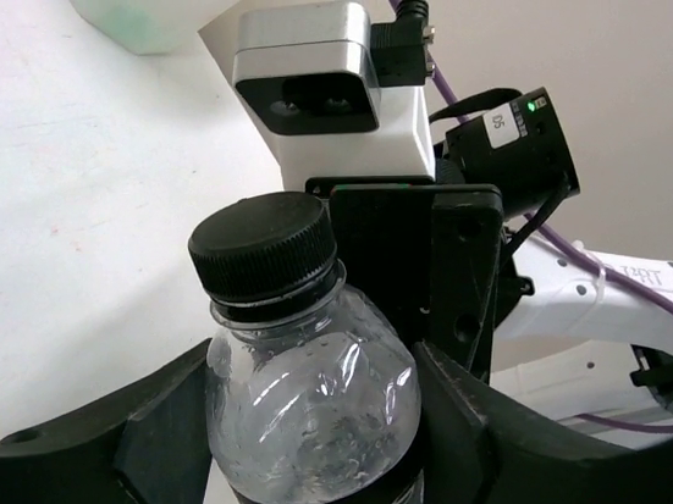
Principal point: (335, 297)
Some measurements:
- how far is the bottle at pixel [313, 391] from the camera along each axis (x right, y down, z forward)? give three numbers in mm.
= (-5, 23, 116)
